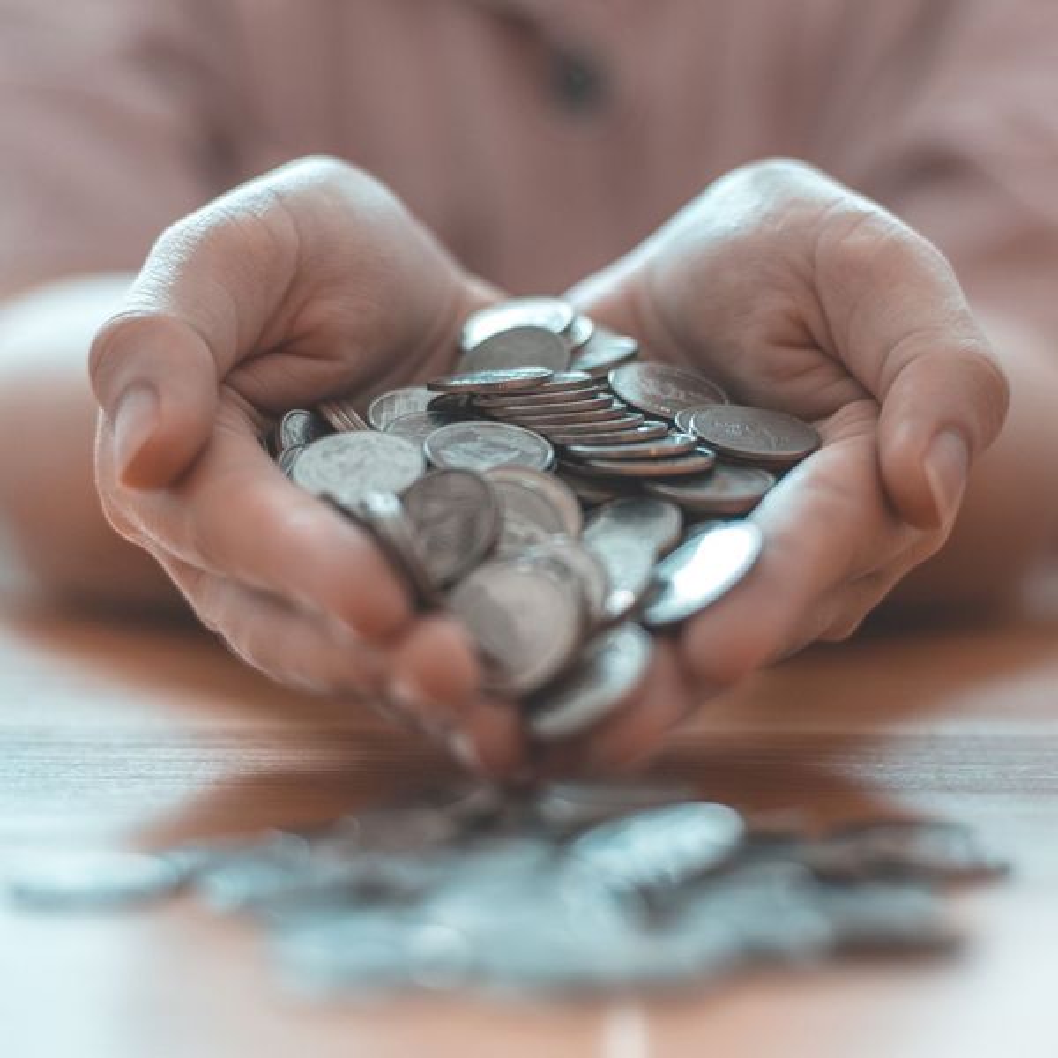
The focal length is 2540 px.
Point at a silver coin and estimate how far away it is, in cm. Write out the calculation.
Location: (662, 845)
Opposite edges: (577, 859), (745, 831)
Size in the image = sqrt((745 - 577)^2 + (859 - 831)^2) = 170 px
Real size ≈ 2.4 cm
Distance = focal length * real size / size in the image = 2540 * 2.4 / 170 = 35.9 cm
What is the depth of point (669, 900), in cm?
34.8
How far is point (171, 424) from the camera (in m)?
0.395
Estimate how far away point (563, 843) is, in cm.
36.5
